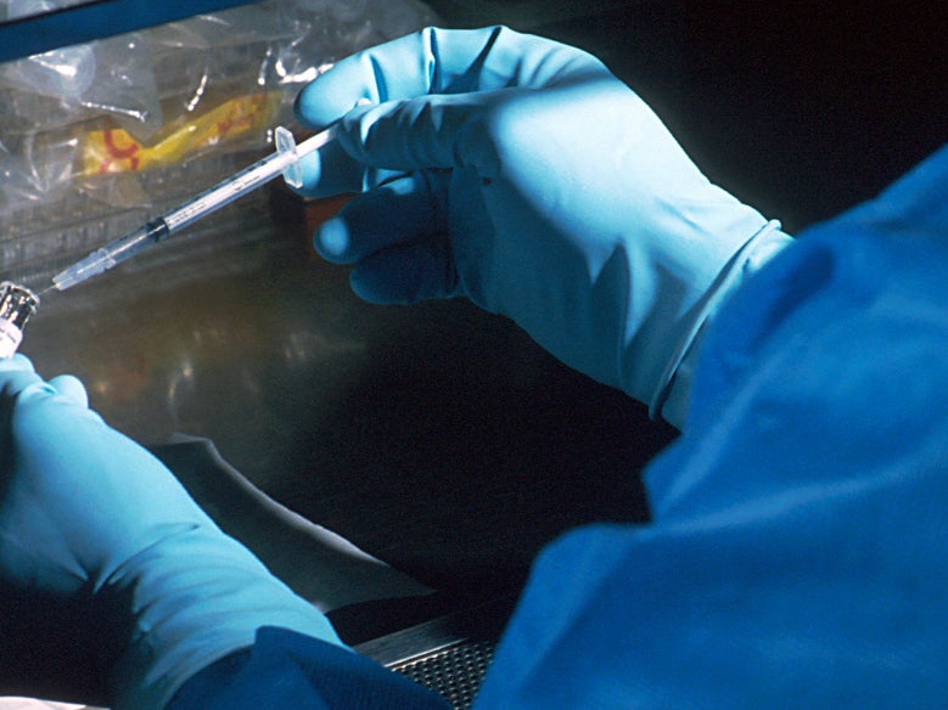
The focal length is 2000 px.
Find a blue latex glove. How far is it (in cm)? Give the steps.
Position in the image: (531, 203)
Edge pixels: (312, 84), (718, 302)
Span in pixels = √((718 - 312)² + (302 - 84)²) = 461 px
True span ≈ 16.1 cm
Depth = focal length × true span / span in pixels = 2000 × 16.1 / 461 = 69.8 cm
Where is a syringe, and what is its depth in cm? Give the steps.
Position in the image: (198, 207)
Edge pixels: (55, 286), (331, 133)
Span in pixels = √((331 - 55)² + (286 - 133)²) = 316 px
True span ≈ 11.3 cm
Depth = focal length × true span / span in pixels = 2000 × 11.3 / 316 = 71.5 cm
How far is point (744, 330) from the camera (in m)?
0.416
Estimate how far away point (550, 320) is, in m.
0.721
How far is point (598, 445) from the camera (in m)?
0.845
